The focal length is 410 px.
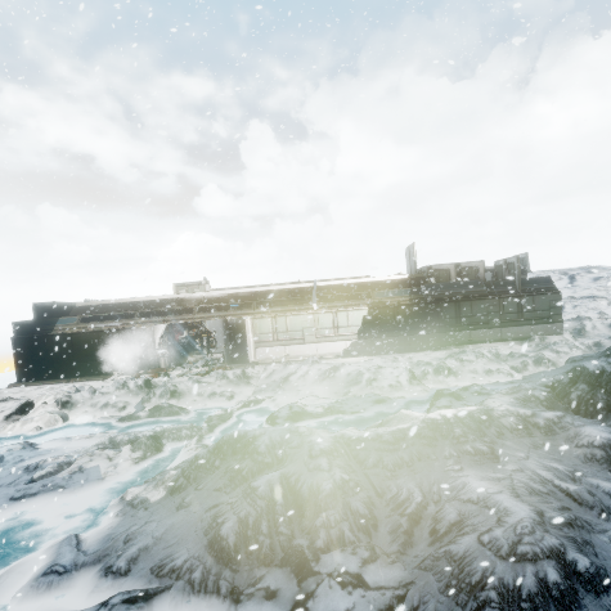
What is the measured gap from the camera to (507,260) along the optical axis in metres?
24.8

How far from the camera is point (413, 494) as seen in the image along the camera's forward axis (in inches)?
285

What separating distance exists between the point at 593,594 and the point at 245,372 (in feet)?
60.3

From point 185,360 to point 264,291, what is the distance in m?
9.00

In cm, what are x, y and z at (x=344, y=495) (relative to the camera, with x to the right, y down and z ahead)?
(71, 349, 728)

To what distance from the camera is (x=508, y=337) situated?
915 inches

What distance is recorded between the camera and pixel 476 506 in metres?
6.65

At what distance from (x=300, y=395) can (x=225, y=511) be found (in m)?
11.2

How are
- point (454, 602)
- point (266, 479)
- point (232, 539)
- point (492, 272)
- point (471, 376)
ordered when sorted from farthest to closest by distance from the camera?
point (492, 272) > point (471, 376) > point (266, 479) > point (232, 539) > point (454, 602)

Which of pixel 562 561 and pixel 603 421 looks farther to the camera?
pixel 603 421

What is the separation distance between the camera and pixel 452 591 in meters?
5.26

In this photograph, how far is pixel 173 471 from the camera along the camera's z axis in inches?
388

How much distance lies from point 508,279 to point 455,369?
8.60 m

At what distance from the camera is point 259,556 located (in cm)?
656

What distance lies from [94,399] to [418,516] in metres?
18.1

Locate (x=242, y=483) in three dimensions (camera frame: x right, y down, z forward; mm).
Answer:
(-1276, 3663, 8324)

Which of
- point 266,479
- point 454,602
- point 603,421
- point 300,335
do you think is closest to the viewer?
point 454,602

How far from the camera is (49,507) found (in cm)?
1028

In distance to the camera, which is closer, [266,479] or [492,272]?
[266,479]

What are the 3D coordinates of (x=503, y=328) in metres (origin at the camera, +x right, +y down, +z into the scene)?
(11.58, 1.43, 23.26)

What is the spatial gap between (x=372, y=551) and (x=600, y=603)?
10.0 feet

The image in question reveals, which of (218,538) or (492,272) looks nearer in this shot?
(218,538)

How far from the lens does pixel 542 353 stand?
19.2 metres
